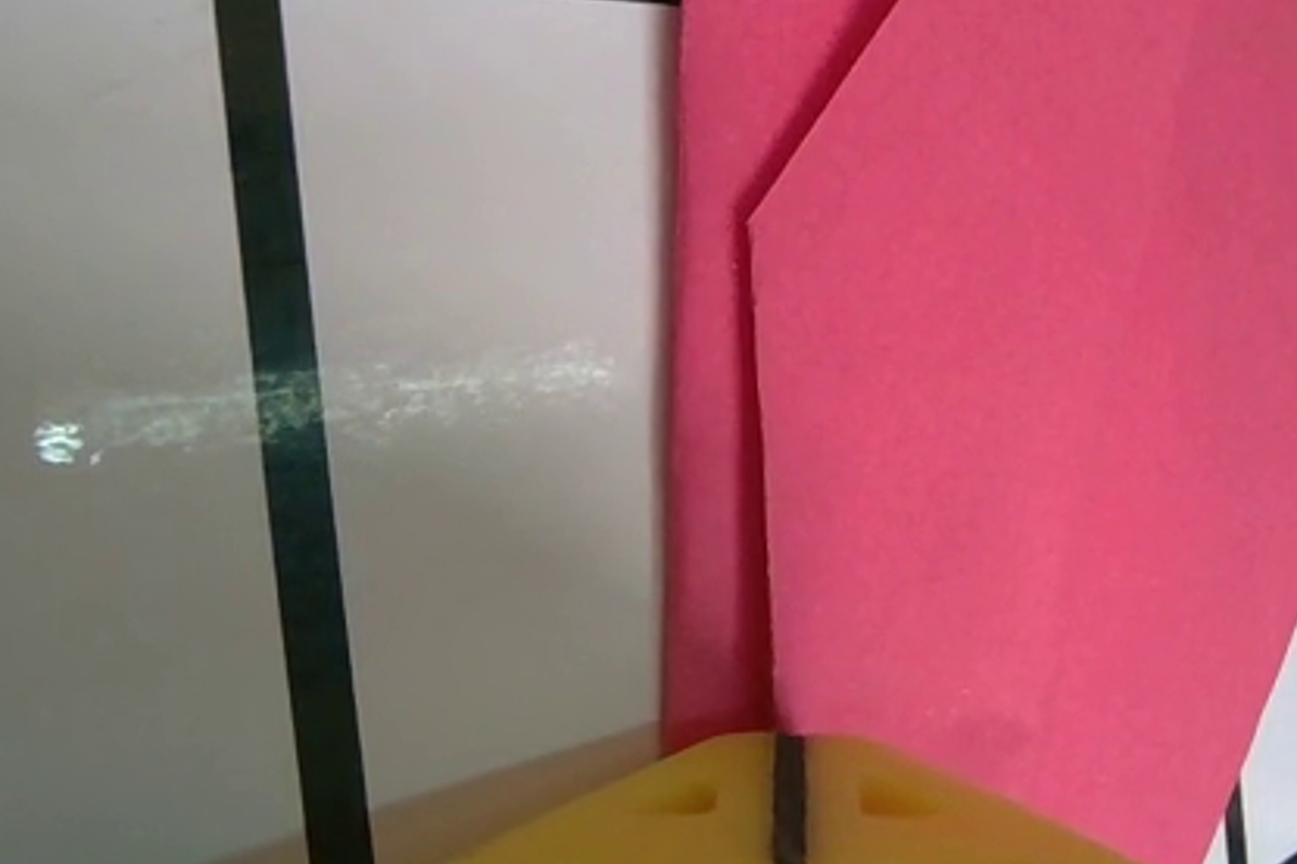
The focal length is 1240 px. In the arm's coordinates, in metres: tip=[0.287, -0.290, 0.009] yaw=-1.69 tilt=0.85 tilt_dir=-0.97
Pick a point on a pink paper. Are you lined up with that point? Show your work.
Pink paper: pixel (1042, 329)
Spot straight below the gripper: (752, 786)
Gap right in the image: about 0.032 m
Gap up in the image: about 0.038 m
Image right, in the arm's axes = (cos(yaw), sin(yaw)) = (cos(-1.69), sin(-1.69)) = (-0.119, -0.993)
Image up, in the arm's axes = (-sin(yaw), cos(yaw)) = (0.993, -0.119)
Move = gap right * image right + gap up * image up = 0.032 * (-0.119, -0.993) + 0.038 * (0.993, -0.119) = (0.034, -0.036) m
Goal = tip + move = (0.287, -0.290) + (0.034, -0.036) = (0.321, -0.326) m
Distance to move = sqrt(0.034^2 + (-0.036)^2) = 0.050 m
Lined up (within 0.02 m)? 0.050 >= 0.02, so no
